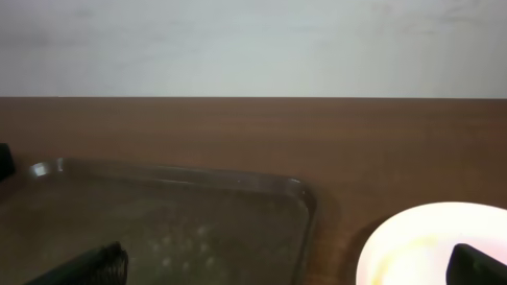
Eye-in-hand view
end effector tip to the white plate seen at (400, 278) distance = 9 in
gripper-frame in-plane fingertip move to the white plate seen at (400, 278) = right by 4 in, then down by 6 in
